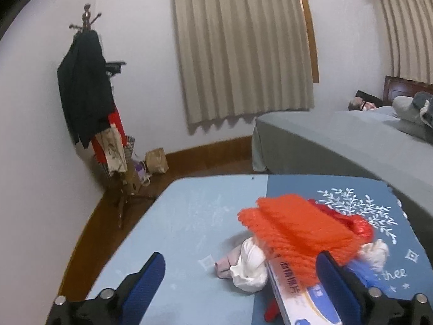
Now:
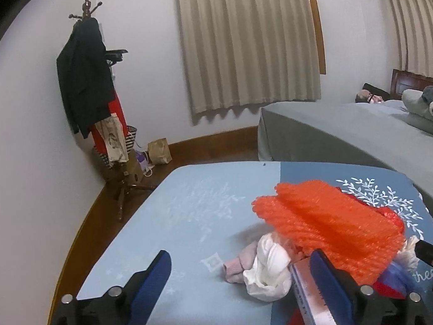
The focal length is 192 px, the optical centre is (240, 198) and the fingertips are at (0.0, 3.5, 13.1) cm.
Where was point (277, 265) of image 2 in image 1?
[255, 261]
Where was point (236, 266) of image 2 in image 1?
[225, 263]
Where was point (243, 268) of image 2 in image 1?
[230, 265]
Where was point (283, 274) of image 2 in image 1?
[260, 268]
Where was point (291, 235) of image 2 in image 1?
[266, 238]
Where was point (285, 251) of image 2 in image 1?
[262, 251]
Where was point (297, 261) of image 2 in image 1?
[271, 259]
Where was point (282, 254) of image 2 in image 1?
[259, 253]
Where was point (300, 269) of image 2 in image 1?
[273, 265]
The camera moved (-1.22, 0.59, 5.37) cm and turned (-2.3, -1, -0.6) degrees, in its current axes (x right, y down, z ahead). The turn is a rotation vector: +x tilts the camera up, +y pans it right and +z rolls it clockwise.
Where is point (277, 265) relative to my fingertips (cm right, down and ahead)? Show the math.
Match in image 1: (255, 261)
Lens distortion: too large to triangulate
Depth by eye ≈ 15.5 cm
Right of the camera ≈ 3.2 cm
Down from the camera ≈ 5.7 cm
Offset = (right, down, depth) - fingertips = (3.2, 5.7, 15.5) - (0.0, 3.5, 13.1) = (3.2, 2.2, 2.4) cm
Would the fingertips close on that exact spot? no
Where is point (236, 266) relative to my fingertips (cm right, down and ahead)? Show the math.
Match in image 1: (225, 263)
Lens distortion: too large to triangulate
Depth by eye ≈ 18.7 cm
Right of the camera ≈ -0.4 cm
Down from the camera ≈ 6.9 cm
Offset = (right, down, depth) - fingertips = (-0.4, 6.9, 18.7) - (0.0, 3.5, 13.1) = (-0.4, 3.4, 5.6) cm
Would the fingertips close on that exact spot? no
